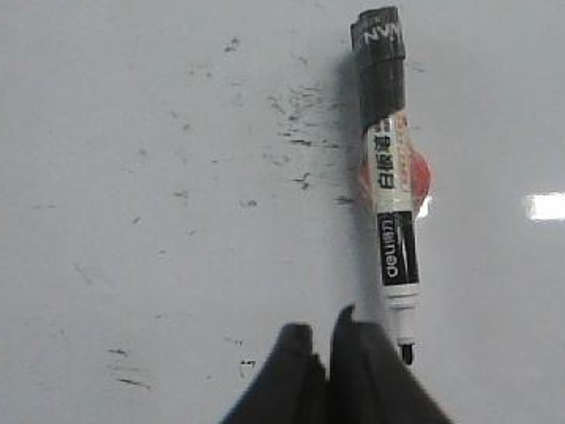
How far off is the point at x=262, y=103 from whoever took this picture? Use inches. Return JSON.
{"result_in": 12.8}

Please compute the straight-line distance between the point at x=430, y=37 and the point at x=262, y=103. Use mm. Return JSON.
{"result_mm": 75}

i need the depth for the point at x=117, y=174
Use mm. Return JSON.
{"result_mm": 328}

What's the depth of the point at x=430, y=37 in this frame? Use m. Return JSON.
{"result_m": 0.321}

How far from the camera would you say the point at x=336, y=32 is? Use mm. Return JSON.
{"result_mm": 324}

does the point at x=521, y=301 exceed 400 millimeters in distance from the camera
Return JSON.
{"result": false}

